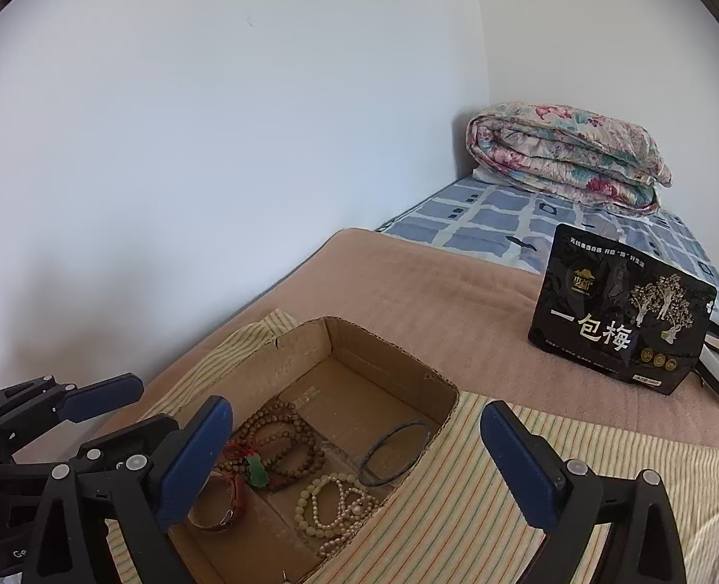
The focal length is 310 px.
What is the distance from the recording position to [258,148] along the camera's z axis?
409 millimetres

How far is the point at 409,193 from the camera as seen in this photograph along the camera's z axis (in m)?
0.804

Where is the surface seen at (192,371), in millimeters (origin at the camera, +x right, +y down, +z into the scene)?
(-212, 98, 342)

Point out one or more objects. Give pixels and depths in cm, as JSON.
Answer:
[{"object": "striped cloth", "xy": [502, 539], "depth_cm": 16.4}]

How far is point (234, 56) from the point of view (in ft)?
1.033

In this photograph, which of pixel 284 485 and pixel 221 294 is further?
pixel 221 294

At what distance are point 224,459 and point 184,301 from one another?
235 mm

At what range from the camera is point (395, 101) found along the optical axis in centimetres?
63.8

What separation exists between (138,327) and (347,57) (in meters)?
0.591

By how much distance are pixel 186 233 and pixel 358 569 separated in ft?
1.367

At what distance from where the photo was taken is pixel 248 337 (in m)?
0.390

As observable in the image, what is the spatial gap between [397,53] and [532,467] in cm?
82.2

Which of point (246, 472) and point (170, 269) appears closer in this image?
point (246, 472)

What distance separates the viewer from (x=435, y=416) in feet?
0.856

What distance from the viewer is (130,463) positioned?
2.32 inches

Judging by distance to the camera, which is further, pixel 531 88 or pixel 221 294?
pixel 531 88

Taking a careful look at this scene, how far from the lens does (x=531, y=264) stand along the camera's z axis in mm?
505

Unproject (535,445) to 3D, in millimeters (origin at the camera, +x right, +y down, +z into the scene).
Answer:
(54, 45, 74)
